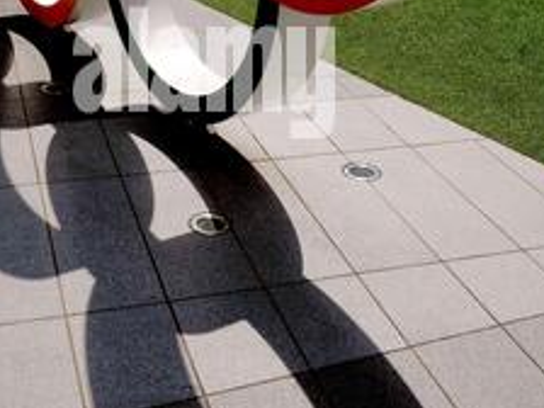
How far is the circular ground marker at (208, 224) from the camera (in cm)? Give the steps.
Opposite edges: (189, 221), (228, 229)
Real size parallel to the image plane ≈ 35.5 cm
Apparent size = √((228 − 189)² + (229 − 221)²) = 40 px
Focal length ≈ 850 px
Distance from the camera = focal length × real size ÷ apparent size = 850 × 35.5 ÷ 40 = 754.4 cm
